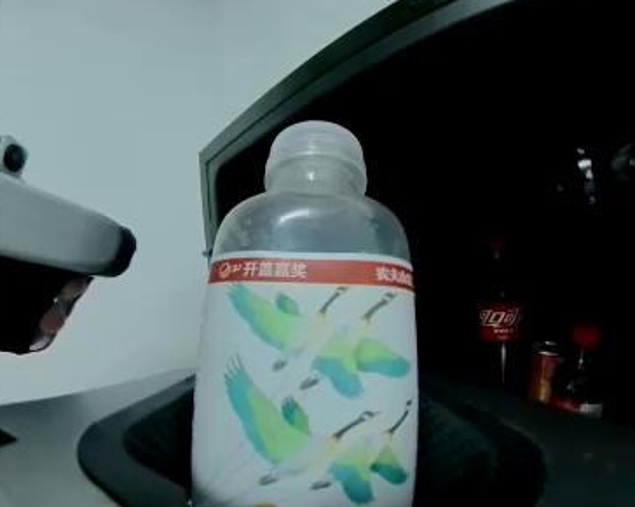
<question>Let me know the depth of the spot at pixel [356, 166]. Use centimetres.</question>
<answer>approximately 10.6 centimetres</answer>
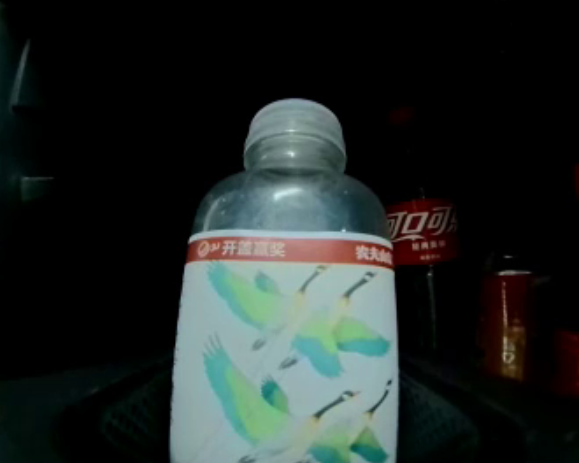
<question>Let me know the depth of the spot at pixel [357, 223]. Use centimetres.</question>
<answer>approximately 6.5 centimetres</answer>
